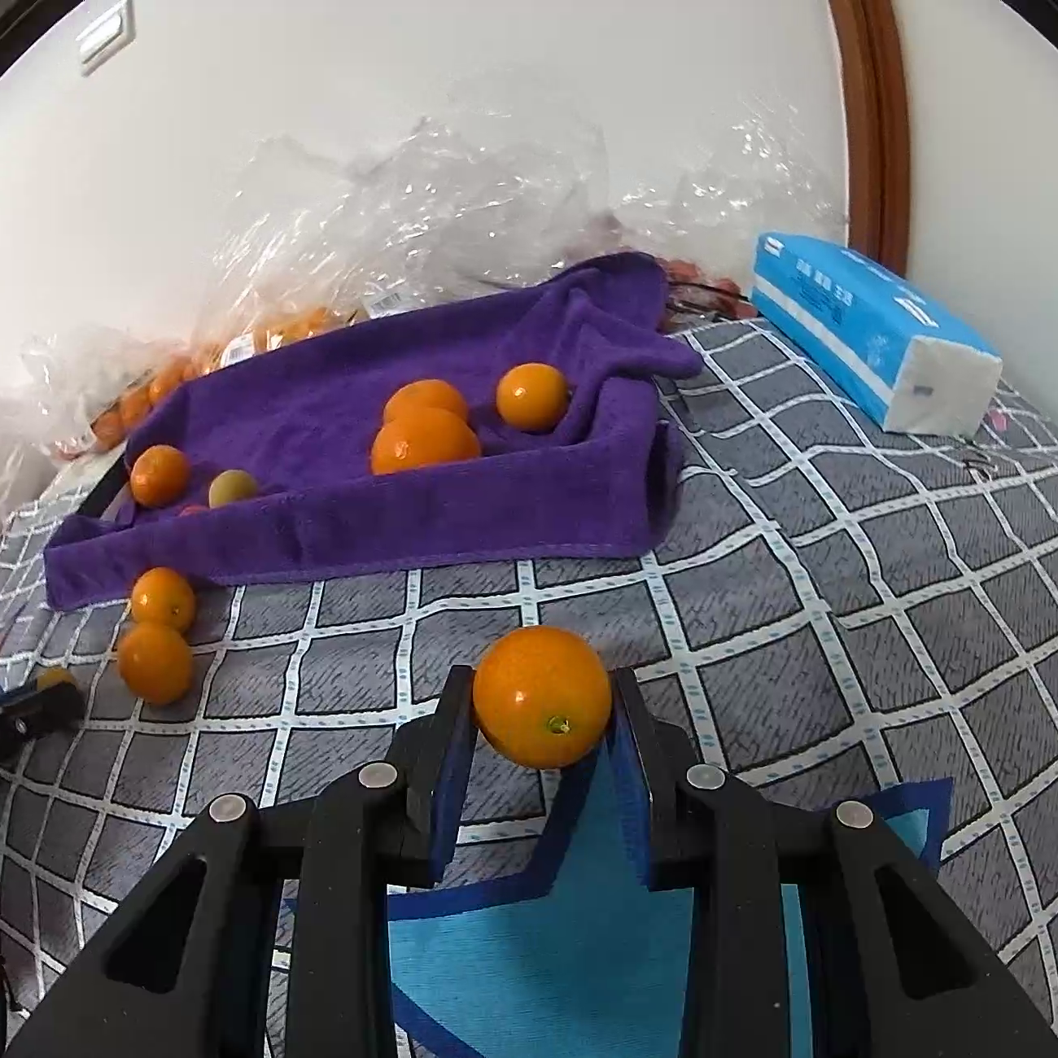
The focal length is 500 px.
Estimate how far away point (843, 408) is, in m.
0.201
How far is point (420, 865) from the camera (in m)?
0.063
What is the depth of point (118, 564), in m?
0.182
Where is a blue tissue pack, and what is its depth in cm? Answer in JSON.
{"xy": [887, 343], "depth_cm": 17.2}
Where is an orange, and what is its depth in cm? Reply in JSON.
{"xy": [543, 699], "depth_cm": 9.8}
